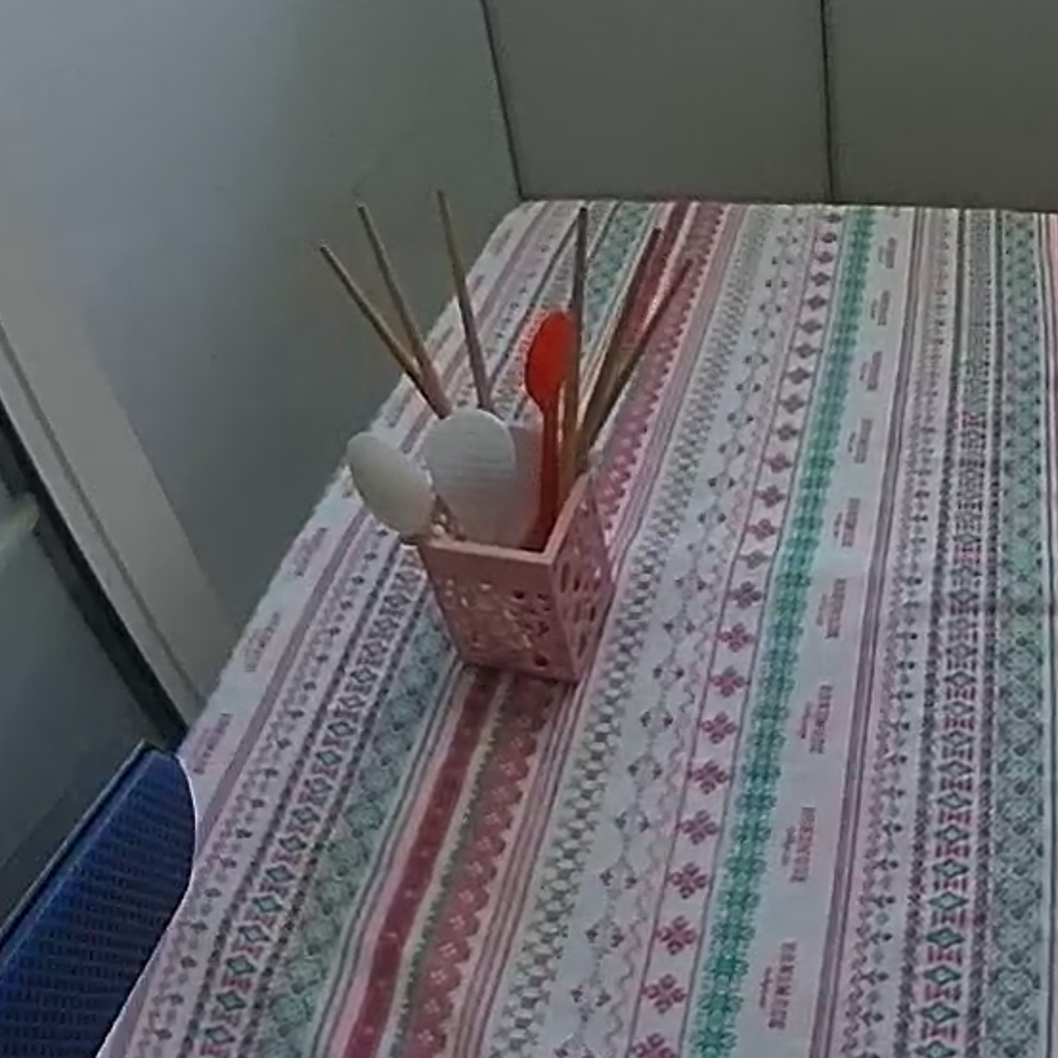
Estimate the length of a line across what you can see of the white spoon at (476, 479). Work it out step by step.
Physical size ≈ 6.9 cm
Edges: (460, 409), (492, 543)
Size in pixels = √((492 − 460)² + (543 − 409)²) = 138 px
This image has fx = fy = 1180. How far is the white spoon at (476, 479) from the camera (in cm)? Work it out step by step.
Distance from the camera = focal length × physical size ÷ size in pixels = 1180 × 6.9 ÷ 138 = 59.0 cm
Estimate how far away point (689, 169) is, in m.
1.437
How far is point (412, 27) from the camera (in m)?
1.187
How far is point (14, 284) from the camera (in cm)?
52.6
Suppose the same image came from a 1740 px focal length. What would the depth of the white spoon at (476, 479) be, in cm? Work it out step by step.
Distance from the camera = focal length × physical size ÷ size in pixels = 1740 × 6.9 ÷ 138 = 87.0 cm
